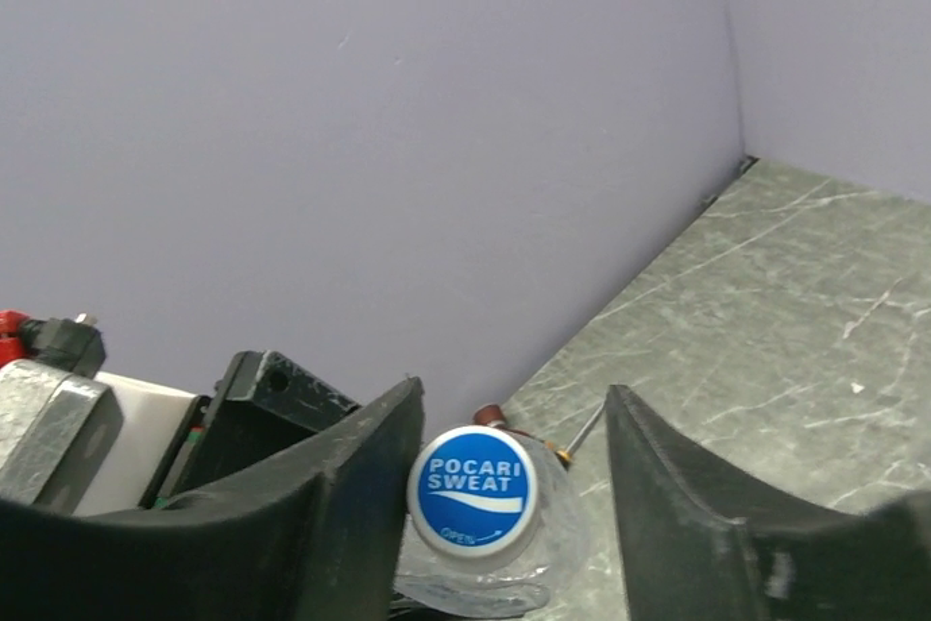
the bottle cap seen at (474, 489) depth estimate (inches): 5.1
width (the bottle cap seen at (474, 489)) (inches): 1.1
